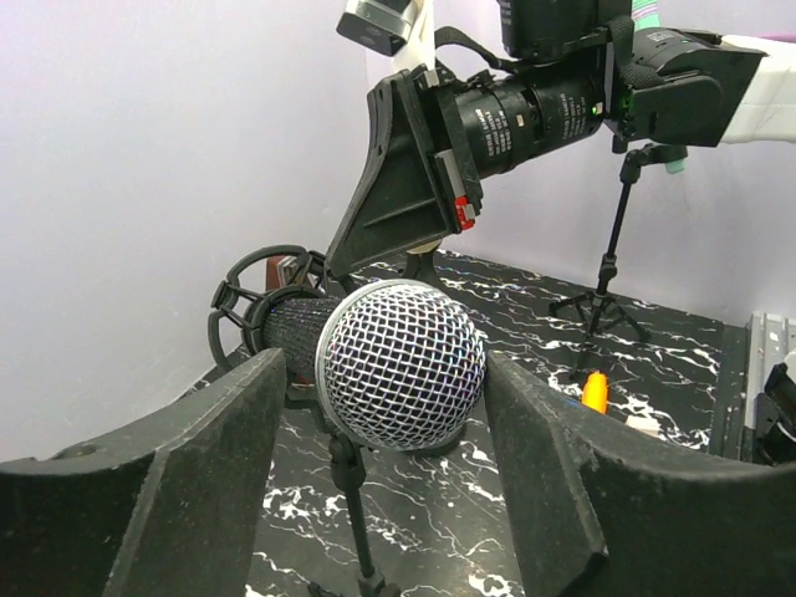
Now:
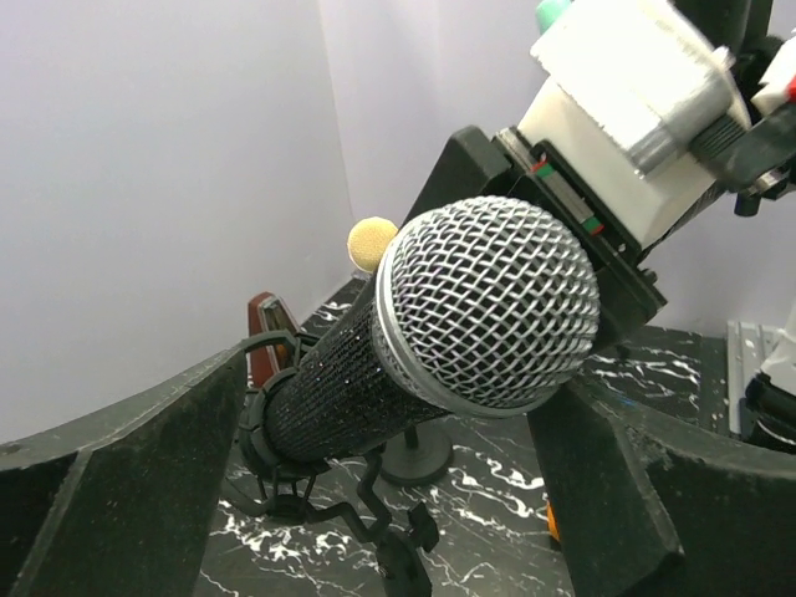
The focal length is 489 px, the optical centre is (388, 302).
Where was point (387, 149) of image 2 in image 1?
hidden
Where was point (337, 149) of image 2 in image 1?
[364, 96]
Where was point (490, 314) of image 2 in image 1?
moved
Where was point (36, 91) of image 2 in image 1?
[49, 18]
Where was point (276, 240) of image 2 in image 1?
[296, 191]
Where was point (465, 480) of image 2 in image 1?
[476, 454]
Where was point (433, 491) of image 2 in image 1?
[443, 463]
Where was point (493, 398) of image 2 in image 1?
on the gripper
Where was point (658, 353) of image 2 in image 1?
[679, 339]
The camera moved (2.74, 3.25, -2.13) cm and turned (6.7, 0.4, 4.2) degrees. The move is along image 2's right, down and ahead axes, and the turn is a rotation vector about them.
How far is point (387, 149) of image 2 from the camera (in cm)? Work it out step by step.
In image 1: hidden, so can't triangulate
Depth ≈ 97.0 cm
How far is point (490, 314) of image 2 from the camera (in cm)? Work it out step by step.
In image 1: it moved, so can't triangulate
Depth ≈ 9.4 cm
